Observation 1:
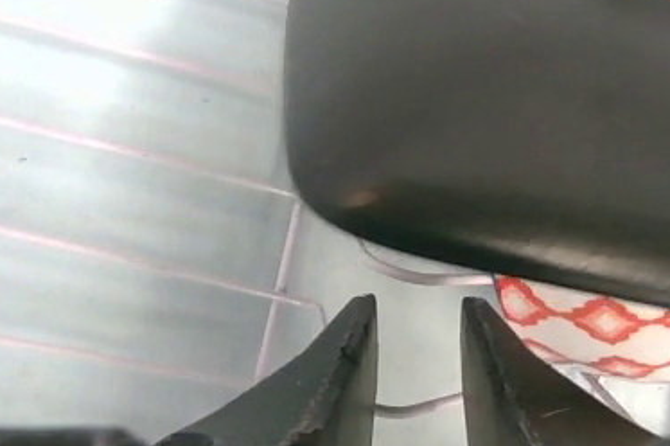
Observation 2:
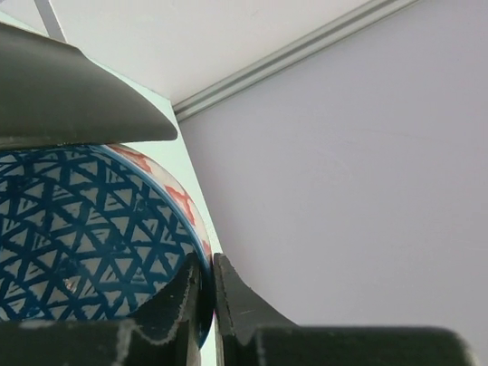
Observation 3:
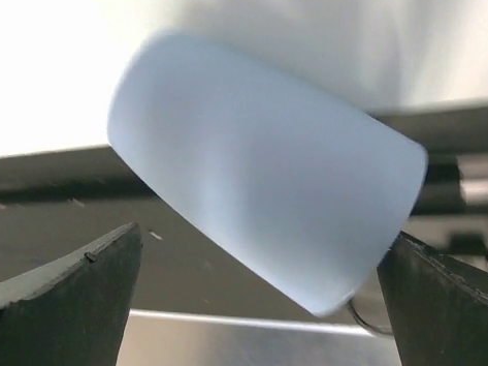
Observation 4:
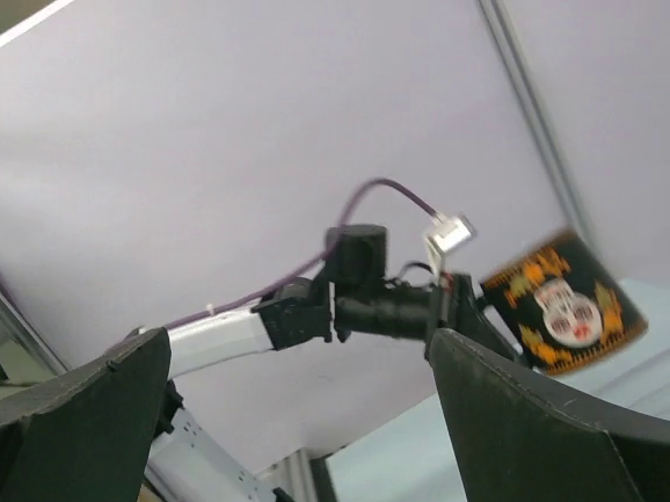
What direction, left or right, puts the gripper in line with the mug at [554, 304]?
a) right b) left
a)
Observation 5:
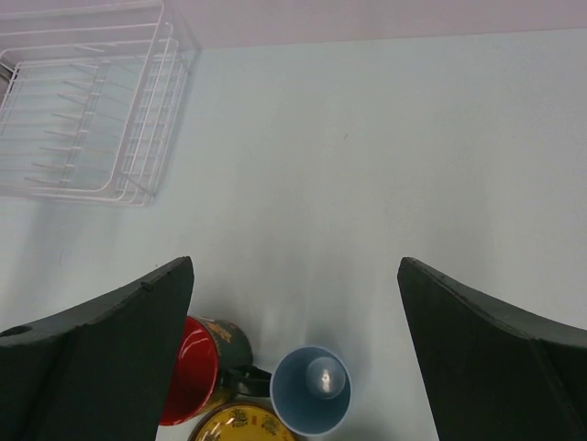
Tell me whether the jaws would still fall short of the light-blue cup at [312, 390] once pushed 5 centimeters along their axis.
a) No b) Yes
a)
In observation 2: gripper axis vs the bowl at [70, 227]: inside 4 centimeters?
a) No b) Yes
a)
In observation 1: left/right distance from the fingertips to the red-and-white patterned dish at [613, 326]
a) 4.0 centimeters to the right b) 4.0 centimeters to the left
a)
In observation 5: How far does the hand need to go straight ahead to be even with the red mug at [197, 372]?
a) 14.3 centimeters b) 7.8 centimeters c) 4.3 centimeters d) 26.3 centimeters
c)
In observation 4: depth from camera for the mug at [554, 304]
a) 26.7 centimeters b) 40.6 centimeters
b)
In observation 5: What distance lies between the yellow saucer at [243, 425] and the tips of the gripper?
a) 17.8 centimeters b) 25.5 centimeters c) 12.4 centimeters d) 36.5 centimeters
d)
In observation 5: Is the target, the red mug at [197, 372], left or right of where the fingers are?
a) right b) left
b)
